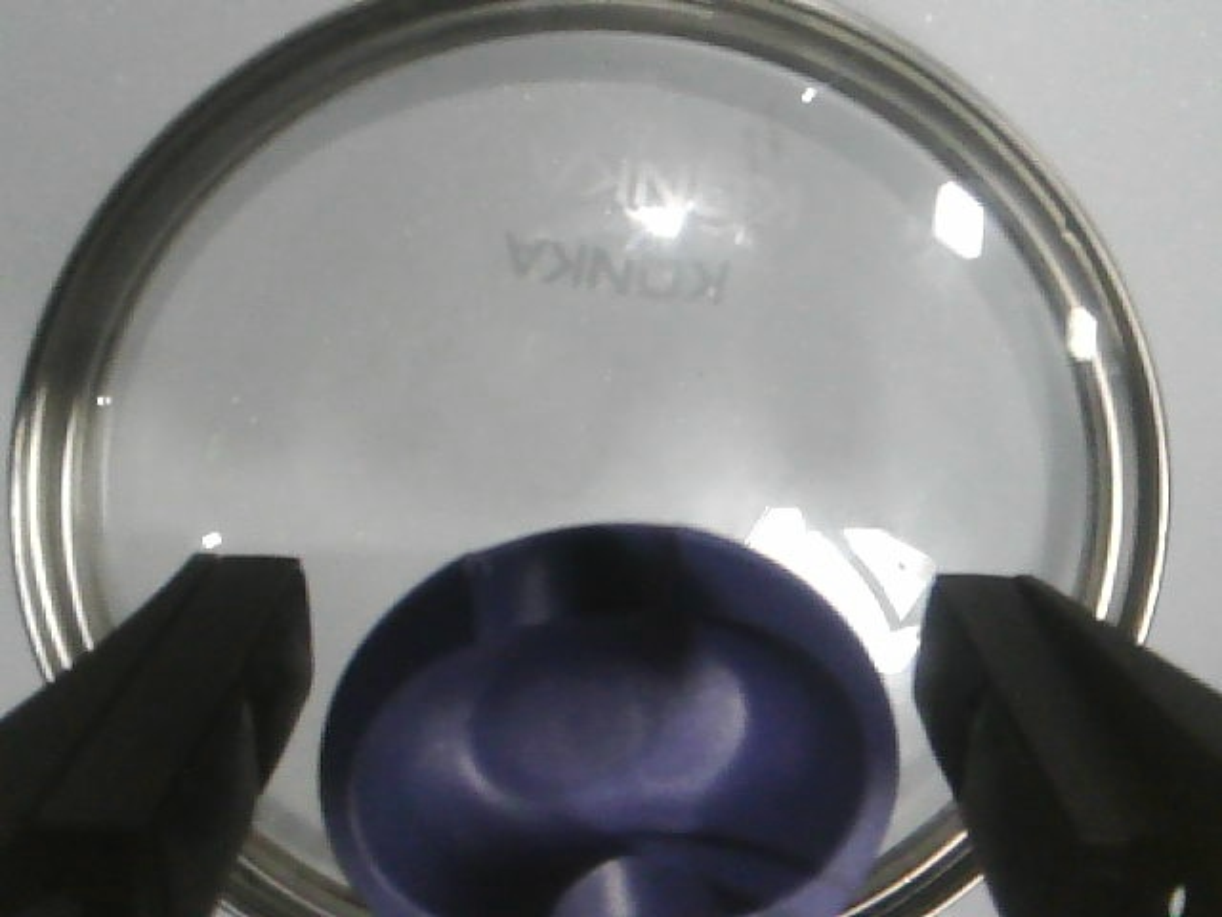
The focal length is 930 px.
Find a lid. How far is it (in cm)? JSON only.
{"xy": [478, 276], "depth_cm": 14.3}
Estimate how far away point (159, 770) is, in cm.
7.3
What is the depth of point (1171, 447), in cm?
15.5
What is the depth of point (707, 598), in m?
0.096
